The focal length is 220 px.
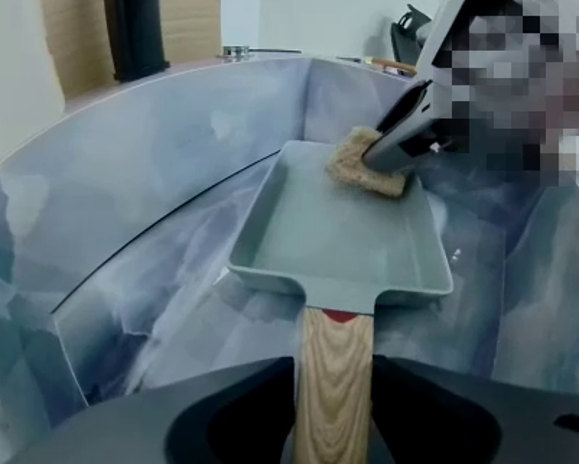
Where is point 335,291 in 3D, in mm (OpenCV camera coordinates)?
(26, 34, 119)

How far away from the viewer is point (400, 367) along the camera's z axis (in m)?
0.067

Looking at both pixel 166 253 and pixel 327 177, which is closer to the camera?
pixel 166 253

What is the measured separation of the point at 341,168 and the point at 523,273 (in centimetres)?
21.2

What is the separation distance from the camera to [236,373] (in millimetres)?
70

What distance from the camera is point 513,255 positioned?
0.529 ft

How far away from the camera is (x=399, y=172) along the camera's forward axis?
8.47 inches

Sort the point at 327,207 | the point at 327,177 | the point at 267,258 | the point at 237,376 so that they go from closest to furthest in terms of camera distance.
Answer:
the point at 237,376 < the point at 267,258 < the point at 327,207 < the point at 327,177

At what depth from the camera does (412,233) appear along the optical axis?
0.644ft

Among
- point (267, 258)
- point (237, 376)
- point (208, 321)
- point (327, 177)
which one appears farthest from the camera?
point (327, 177)

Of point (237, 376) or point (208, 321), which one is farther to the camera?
point (208, 321)

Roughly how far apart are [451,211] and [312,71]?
274mm

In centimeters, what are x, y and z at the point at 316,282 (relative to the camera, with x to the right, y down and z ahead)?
(1.6, 2.9, 12.4)

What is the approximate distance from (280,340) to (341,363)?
0.206ft

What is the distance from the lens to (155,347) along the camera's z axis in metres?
0.141

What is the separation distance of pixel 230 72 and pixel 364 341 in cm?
26.4

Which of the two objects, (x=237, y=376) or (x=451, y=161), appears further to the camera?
(x=451, y=161)

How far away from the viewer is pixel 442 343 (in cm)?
12.7

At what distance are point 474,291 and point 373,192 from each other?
0.508 ft

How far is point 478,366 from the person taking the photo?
0.356 feet

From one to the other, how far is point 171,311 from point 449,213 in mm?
318

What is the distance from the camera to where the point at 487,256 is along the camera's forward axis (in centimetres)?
18.1

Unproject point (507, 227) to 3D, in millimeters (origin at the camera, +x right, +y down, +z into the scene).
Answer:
(282, -13, 201)
